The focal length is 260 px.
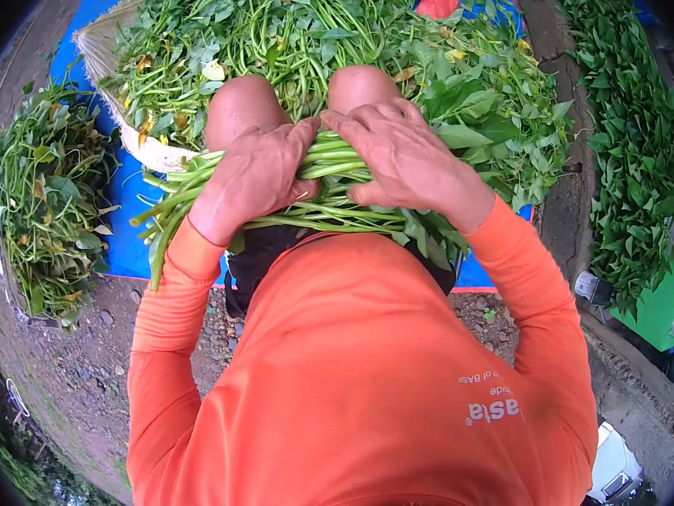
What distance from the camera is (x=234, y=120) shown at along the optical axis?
313 mm

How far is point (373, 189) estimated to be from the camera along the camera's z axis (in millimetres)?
297

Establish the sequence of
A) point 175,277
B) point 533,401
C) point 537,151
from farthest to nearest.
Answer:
point 537,151 → point 175,277 → point 533,401

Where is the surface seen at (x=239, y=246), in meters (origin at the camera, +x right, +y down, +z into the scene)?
(-0.149, -0.010, 0.377)

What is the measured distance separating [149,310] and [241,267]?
189 millimetres

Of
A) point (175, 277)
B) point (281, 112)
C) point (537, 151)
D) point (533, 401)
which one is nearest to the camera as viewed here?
point (533, 401)

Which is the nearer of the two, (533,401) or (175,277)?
(533,401)

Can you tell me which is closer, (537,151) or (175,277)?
(175,277)

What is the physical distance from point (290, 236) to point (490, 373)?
32.2cm

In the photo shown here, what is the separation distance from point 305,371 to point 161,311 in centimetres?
17.7

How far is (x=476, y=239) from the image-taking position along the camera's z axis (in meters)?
0.25

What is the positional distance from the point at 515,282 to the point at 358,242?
7.97 inches

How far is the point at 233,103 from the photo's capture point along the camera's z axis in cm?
30.3

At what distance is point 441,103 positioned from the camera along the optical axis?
26.5cm

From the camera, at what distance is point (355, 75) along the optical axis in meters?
0.33

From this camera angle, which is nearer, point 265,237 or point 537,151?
point 265,237

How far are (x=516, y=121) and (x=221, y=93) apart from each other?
2.196ft

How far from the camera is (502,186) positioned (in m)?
0.30

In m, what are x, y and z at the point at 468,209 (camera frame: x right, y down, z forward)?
(0.133, -0.045, 0.237)

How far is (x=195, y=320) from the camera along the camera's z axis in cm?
28.2

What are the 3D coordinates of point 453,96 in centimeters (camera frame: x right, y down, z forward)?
(14.2, -19.3, 25.3)

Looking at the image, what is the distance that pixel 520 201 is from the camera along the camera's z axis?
66.5cm

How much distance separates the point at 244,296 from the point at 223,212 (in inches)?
7.84
